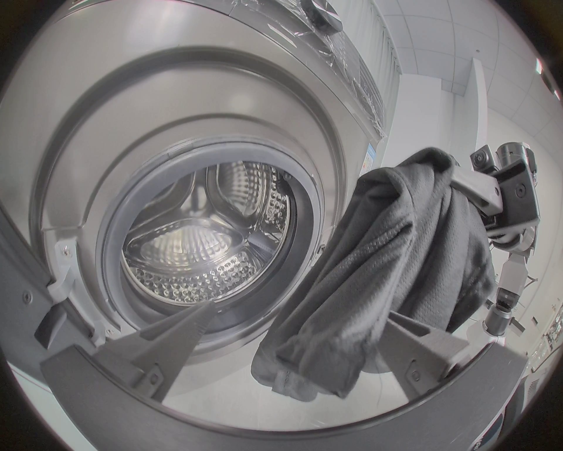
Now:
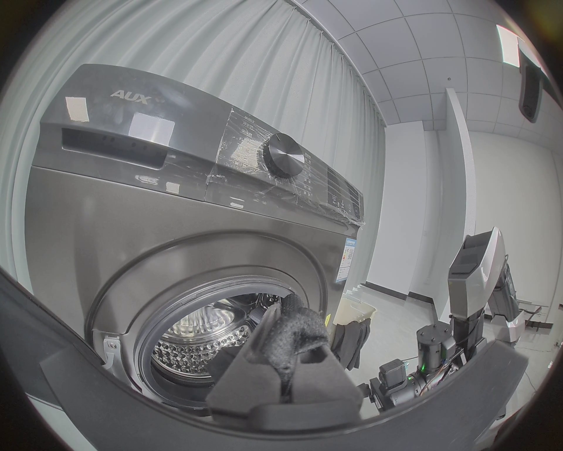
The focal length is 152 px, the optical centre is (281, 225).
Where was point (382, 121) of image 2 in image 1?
[398, 68]
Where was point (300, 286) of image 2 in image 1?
[320, 180]
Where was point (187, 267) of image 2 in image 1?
[184, 102]
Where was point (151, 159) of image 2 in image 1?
out of view
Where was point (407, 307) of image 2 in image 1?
hidden
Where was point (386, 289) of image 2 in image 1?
hidden
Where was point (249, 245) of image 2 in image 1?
[272, 93]
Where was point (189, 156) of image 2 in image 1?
out of view
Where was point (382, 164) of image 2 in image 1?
[392, 110]
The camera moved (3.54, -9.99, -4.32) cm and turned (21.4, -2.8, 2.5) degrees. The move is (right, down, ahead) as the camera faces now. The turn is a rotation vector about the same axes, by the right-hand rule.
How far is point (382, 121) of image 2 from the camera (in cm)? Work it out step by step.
In image 1: (398, 68)
Lens distortion: too large to triangulate
Depth by eye ≈ 206.0 cm
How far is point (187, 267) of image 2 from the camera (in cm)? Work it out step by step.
In image 1: (184, 102)
Lens distortion: too large to triangulate
Depth by eye ≈ 15.3 cm
